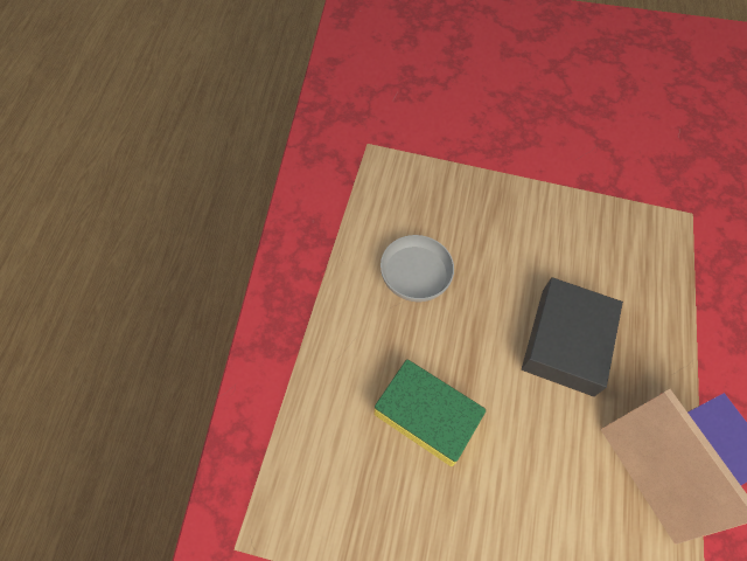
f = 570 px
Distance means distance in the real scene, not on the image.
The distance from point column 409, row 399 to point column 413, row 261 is 0.17 m.
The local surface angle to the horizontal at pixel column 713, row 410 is 0 deg.
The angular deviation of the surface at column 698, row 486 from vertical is 19 deg.
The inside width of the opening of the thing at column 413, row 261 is 0.08 m.
